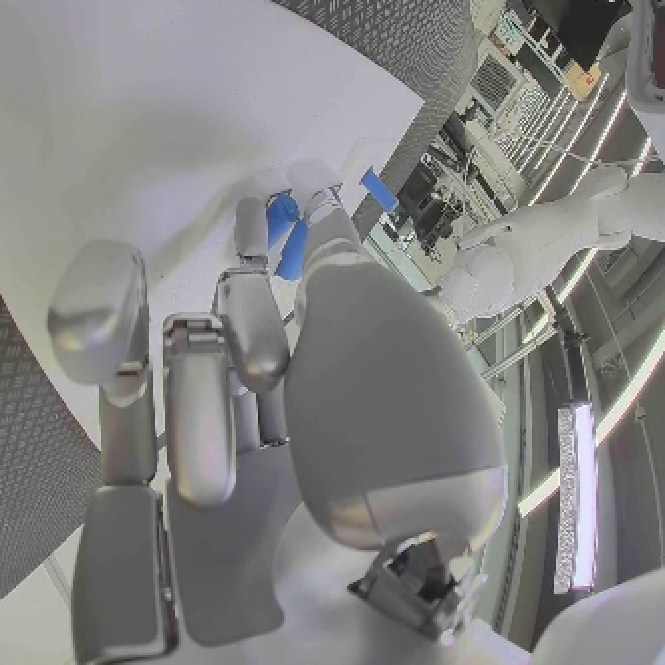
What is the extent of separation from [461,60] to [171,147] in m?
0.43

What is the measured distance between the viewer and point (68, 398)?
3.93 inches

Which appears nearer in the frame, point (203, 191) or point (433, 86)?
point (203, 191)

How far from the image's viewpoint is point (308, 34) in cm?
8.0

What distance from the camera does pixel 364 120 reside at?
0.580 feet

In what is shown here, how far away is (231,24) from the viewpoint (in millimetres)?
54

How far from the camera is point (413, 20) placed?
13.0cm

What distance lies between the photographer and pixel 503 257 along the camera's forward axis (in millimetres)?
353

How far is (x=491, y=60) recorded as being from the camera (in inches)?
66.49

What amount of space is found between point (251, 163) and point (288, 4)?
60 millimetres

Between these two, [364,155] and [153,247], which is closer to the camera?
[153,247]

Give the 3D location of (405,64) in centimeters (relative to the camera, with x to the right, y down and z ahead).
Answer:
(6.6, -17.3, 17.0)

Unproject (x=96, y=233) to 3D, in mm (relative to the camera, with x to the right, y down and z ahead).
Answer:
(-78, -24, 64)

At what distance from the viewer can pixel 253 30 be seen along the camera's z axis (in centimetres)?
6.2

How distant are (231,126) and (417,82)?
236 millimetres

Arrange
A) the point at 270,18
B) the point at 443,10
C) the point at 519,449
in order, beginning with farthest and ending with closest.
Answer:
the point at 519,449 > the point at 443,10 > the point at 270,18

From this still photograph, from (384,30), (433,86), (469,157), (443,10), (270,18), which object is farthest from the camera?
(469,157)

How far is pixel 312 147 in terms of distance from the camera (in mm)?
145

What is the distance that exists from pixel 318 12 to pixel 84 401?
0.20 meters

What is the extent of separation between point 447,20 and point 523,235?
11.19 inches

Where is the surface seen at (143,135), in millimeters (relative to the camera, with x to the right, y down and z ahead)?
(-56, -46, 58)

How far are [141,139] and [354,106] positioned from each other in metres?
0.14

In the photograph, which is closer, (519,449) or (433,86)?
(433,86)
